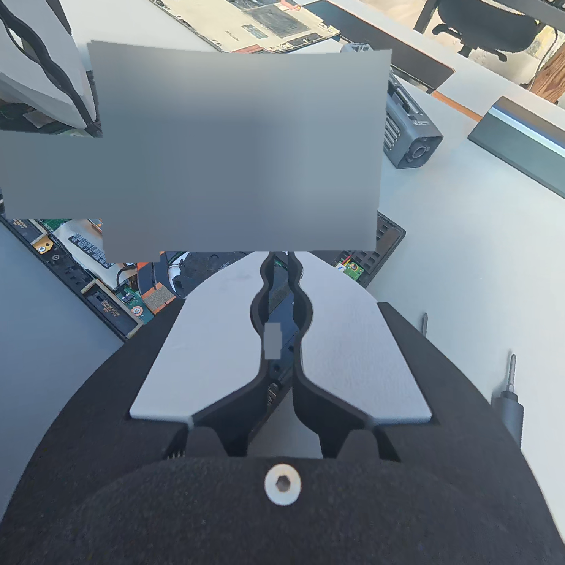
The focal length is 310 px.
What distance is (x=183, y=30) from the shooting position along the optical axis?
367 millimetres

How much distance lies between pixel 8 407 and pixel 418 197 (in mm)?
345

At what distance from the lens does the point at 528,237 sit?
0.991 feet

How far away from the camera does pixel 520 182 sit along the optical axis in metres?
0.347

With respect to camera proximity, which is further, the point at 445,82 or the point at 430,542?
the point at 445,82

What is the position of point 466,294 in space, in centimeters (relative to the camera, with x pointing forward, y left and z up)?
(25.4, -15.2, -0.9)

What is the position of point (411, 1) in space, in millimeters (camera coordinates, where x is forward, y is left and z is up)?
(2808, -1228, 2683)

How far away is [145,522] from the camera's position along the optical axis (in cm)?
4.7

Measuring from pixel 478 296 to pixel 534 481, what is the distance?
0.233m

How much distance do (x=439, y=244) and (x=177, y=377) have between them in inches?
10.58

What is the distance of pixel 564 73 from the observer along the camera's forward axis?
68.52 inches

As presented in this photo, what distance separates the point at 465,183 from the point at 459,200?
0.106 feet

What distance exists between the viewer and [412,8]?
107.29 inches

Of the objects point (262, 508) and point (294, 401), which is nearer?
point (262, 508)

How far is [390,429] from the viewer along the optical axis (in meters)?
0.063

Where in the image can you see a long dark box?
[557, 159]

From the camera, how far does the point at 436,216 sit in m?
0.293

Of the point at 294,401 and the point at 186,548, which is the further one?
the point at 294,401

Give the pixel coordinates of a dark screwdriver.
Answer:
(508,408)
